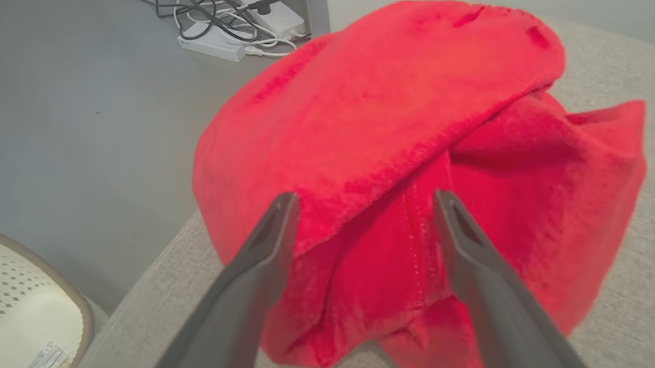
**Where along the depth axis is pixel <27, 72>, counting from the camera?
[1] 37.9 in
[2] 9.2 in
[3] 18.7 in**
1

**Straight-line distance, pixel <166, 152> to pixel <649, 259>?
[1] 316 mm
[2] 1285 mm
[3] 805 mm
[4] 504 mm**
3

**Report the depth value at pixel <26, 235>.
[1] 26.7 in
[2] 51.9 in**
1

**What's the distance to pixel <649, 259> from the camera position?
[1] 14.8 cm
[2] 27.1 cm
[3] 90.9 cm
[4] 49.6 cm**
1

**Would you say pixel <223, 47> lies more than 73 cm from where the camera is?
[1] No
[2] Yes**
2

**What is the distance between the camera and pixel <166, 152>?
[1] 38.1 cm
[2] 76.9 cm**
2

